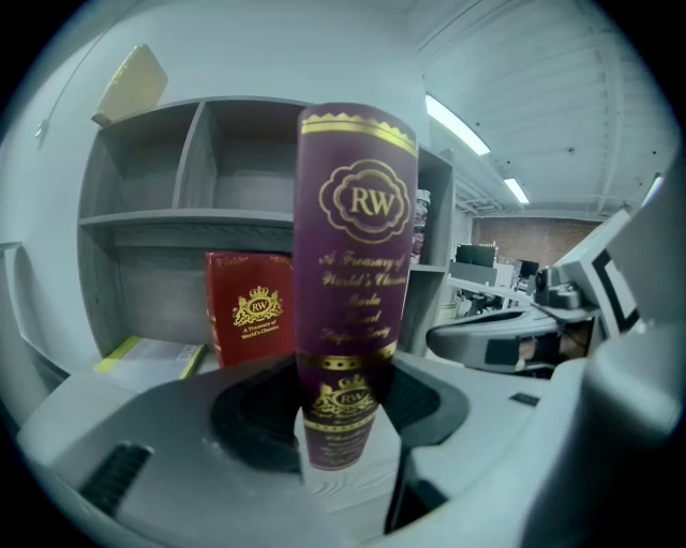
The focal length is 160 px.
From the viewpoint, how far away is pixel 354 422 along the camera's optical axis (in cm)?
7.0

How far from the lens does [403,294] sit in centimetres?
6.9

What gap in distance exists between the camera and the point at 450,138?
1708mm

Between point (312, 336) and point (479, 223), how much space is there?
6.249 m

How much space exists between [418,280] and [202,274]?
1.845ft

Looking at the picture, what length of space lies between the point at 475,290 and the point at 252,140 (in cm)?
252.7

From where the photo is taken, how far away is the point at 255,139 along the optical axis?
27.4cm

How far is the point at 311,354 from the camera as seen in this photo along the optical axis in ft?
0.203

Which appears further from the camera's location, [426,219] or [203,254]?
[426,219]

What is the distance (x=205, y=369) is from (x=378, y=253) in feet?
1.488

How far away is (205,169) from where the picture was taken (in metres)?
0.219

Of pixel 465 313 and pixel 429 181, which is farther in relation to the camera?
pixel 465 313

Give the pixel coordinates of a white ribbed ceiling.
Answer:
(557, 96)

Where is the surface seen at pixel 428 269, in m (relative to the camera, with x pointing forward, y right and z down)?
(0.338, 0.191, -0.011)

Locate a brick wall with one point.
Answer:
(526, 227)

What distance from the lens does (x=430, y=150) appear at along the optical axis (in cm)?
28.6

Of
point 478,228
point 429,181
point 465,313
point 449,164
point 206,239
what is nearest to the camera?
point 206,239

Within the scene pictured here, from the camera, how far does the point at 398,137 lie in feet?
0.156

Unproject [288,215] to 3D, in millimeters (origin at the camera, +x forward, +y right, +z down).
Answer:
(227, -80, -87)
